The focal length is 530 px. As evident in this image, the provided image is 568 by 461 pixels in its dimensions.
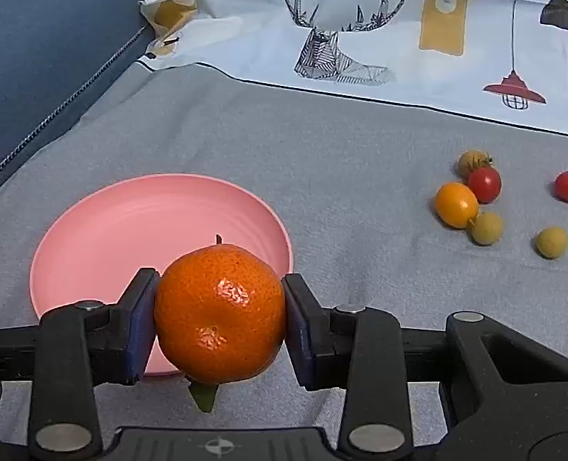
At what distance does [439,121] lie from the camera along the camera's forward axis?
54.6 centimetres

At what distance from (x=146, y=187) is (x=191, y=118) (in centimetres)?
13.5

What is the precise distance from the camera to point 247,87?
0.595m

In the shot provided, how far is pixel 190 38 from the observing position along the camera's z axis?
67.7 centimetres

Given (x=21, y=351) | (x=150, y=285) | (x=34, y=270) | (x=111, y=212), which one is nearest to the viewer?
(x=21, y=351)

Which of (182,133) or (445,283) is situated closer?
(445,283)

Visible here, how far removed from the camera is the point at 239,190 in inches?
17.18

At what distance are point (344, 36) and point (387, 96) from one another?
12.2cm

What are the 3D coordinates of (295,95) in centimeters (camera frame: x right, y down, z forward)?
(1.4, -15.1, 58.7)

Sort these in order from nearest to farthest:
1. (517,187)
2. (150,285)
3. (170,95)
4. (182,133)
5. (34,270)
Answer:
(150,285)
(34,270)
(517,187)
(182,133)
(170,95)

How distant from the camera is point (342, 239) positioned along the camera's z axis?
0.432 meters

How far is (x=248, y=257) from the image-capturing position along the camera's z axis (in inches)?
5.10

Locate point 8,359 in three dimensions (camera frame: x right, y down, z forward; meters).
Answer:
(-0.049, 0.025, 0.086)

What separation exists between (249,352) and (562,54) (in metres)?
0.657

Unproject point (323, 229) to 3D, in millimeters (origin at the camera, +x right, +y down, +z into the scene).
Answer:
(32, -1, 442)

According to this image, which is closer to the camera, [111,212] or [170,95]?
[111,212]

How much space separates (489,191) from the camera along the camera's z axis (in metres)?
0.450

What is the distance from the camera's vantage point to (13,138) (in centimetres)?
45.8

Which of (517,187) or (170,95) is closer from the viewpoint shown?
(517,187)

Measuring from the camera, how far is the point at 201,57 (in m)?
0.638

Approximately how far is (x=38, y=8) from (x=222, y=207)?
0.294 meters

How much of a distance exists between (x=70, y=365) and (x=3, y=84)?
445mm

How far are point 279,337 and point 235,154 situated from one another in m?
0.406
